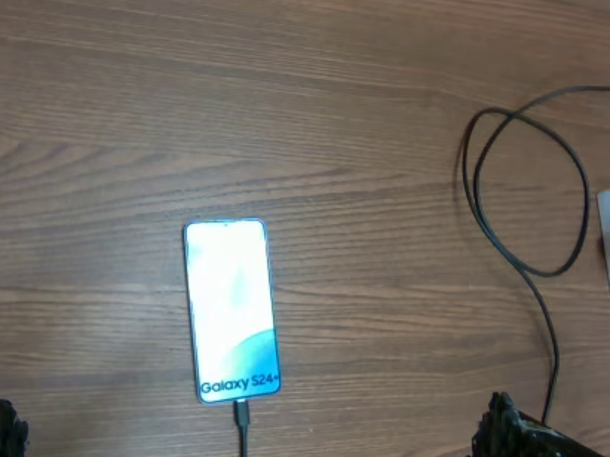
Any idea how wide the phone seen at (227, 242) is? Round it.
Answer:
7 cm
how long the phone seen at (227, 242) in real life
Round it.
Answer:
16 cm
